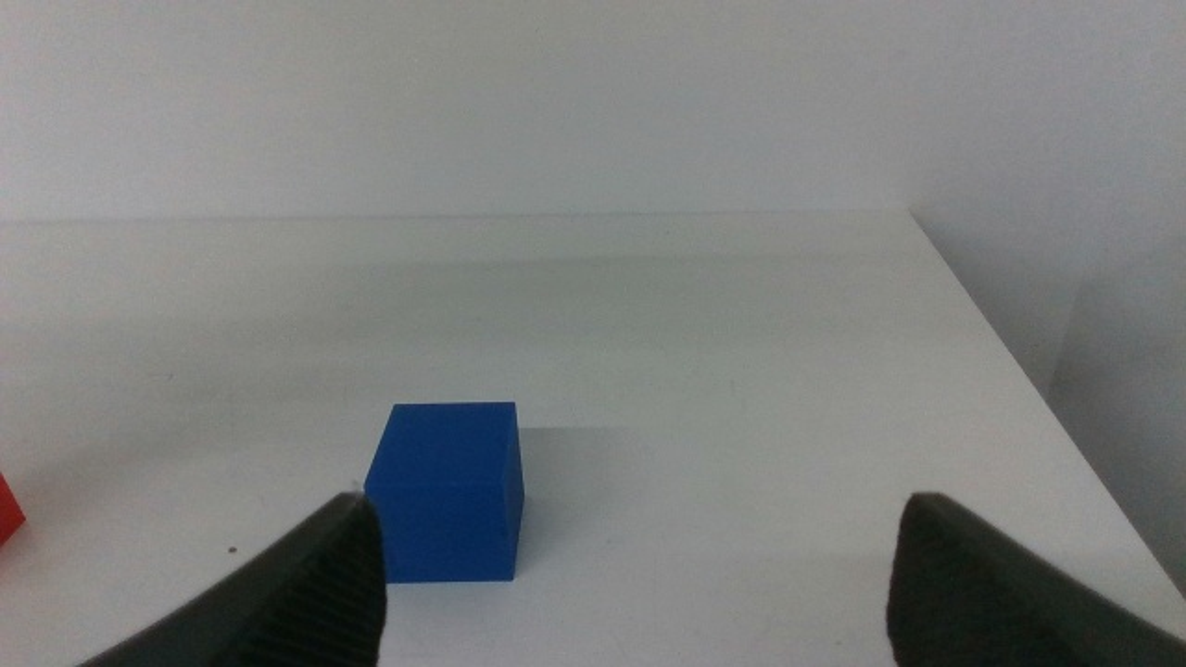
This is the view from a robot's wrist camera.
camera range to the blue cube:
289 millimeters
